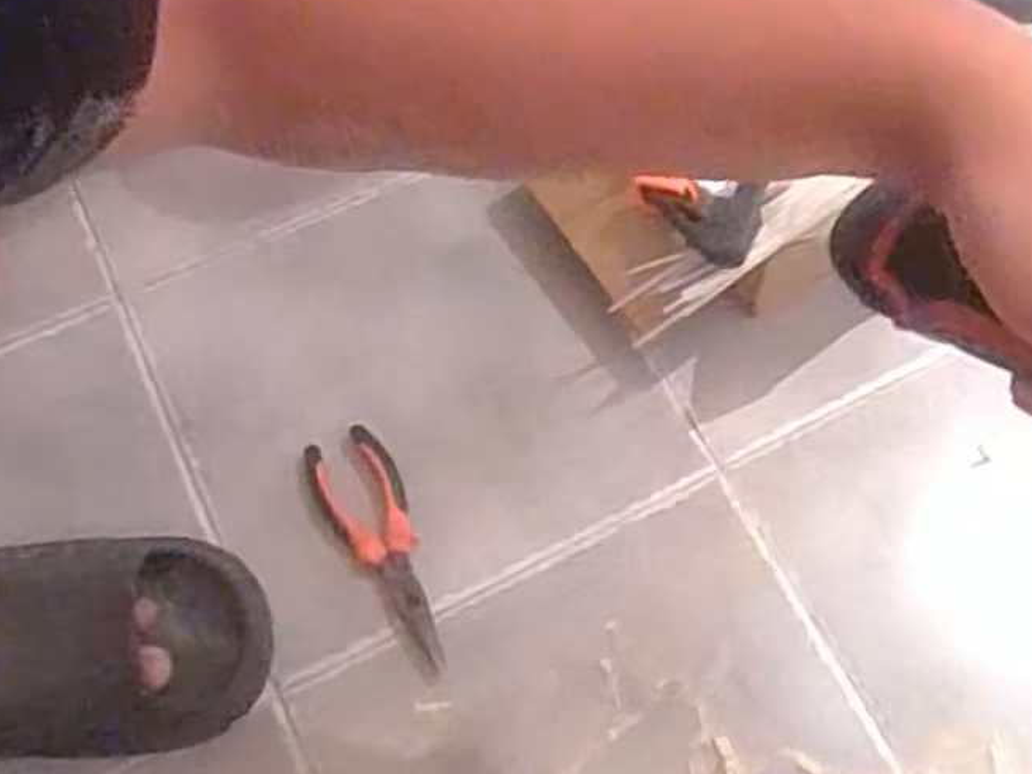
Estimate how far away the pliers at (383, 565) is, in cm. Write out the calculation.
Edge pixels: (318, 445), (421, 672)
Actual size across the line of sight ≈ 15.2 cm
Size in pixels = √((421 - 318)² + (672 - 445)²) = 249 px
Focal length ≈ 1190 px
Distance from the camera = focal length · actual size / size in pixels = 1190 · 15.2 / 249 = 72.6 cm
